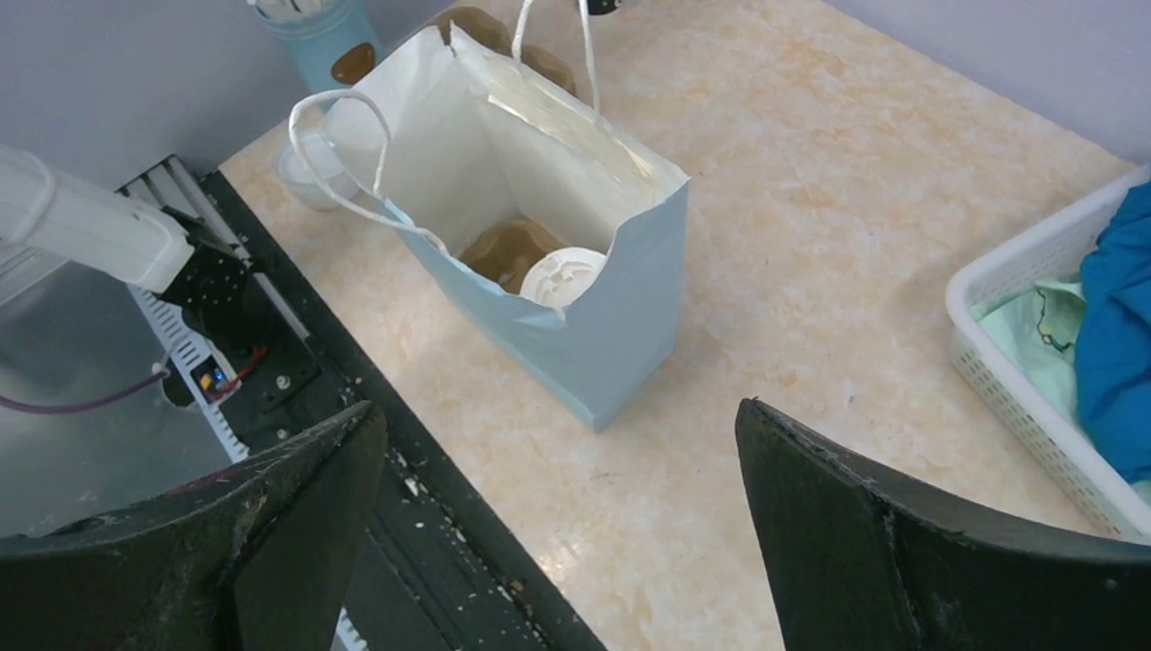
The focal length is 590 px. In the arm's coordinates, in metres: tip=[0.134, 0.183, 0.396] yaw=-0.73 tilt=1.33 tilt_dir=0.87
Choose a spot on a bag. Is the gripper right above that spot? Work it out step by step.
Bag: pixel (466, 139)
Going straight down, the gripper lands at: (613, 558)
Error right in the picture: about -0.106 m
Error up in the picture: about 0.303 m
Picture right, in the arm's axes = (cos(yaw), sin(yaw)) = (cos(-0.73), sin(-0.73)) = (0.745, -0.667)
Picture up, in the arm's axes = (-sin(yaw), cos(yaw)) = (0.667, 0.745)
Move = error right * picture right + error up * picture up = -0.106 * (0.745, -0.667) + 0.303 * (0.667, 0.745) = (0.123, 0.296) m
New position = tip + move = (0.134, 0.183) + (0.123, 0.296) = (0.257, 0.479) m
Length of the move = sqrt(0.123^2 + 0.296^2) = 0.321 m
Lined up (within 0.02 m)? 0.321 >= 0.02, so no
